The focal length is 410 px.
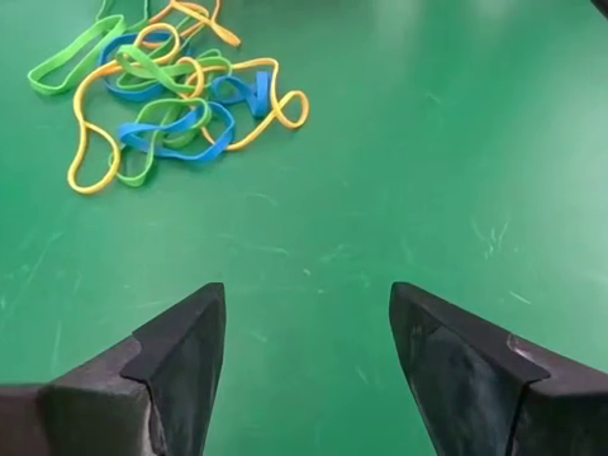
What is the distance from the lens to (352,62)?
0.902ft

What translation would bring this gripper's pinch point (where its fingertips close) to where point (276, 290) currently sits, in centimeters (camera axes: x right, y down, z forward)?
(-1.4, 0.9, 8.2)

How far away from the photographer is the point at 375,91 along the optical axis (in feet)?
0.860

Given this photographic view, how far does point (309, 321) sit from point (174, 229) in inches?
3.23

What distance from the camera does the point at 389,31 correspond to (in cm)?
29.4

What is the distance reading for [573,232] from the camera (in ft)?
0.718

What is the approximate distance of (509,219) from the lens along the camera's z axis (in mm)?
220

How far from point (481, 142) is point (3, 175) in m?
0.272

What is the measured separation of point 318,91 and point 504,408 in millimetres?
226

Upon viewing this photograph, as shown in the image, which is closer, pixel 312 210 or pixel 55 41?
pixel 312 210

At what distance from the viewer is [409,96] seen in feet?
0.859

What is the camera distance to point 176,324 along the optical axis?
0.077 metres

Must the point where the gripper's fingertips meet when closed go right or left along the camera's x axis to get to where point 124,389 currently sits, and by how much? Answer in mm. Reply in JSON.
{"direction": "left", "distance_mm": 25}

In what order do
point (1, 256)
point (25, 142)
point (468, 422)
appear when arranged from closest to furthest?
point (468, 422), point (1, 256), point (25, 142)

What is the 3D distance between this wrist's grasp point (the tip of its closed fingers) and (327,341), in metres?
0.079

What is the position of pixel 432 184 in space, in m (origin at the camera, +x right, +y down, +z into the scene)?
(0.069, -0.024, 0.229)

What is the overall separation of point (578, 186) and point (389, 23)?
0.540 feet

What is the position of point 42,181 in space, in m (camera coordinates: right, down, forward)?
(-0.144, -0.026, 0.213)

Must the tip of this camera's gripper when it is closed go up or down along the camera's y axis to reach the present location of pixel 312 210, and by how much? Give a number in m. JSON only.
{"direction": "up", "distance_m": 0.029}

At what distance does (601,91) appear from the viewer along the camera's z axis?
27.3cm

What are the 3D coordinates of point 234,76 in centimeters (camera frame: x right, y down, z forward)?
(-4.4, -9.6, 25.7)

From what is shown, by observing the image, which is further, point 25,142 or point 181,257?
point 25,142

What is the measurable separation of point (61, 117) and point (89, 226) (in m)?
0.084

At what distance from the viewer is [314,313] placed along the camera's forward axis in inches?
7.40

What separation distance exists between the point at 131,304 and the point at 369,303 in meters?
0.110

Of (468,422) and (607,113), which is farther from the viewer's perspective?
(607,113)

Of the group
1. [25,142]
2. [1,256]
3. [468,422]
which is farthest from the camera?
[25,142]
